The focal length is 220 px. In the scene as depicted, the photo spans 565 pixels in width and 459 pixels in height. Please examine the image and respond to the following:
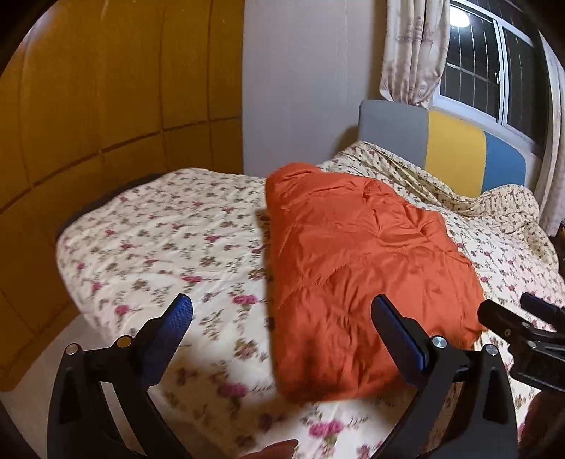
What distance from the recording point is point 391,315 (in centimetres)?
8.7

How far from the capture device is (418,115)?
85.8cm

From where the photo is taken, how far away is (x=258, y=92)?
1.449 m

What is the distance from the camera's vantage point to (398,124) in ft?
3.005

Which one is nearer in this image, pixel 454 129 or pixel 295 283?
pixel 295 283

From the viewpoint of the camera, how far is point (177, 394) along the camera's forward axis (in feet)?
0.535

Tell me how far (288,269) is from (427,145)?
1.095 m

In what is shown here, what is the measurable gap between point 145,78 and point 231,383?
1.322 m

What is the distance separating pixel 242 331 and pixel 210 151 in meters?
1.473

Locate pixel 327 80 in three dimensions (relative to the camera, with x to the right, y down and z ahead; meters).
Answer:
(0.301, -1.063, 1.187)

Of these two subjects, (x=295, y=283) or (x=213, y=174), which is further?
(x=213, y=174)

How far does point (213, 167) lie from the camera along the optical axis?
4.915 ft

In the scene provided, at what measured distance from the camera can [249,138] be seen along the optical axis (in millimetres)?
1710

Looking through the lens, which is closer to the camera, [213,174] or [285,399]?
[285,399]

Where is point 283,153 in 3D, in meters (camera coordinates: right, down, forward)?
(0.004, -0.664, 1.647)

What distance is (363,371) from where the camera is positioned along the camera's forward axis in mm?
143

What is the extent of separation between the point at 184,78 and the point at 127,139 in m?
0.533
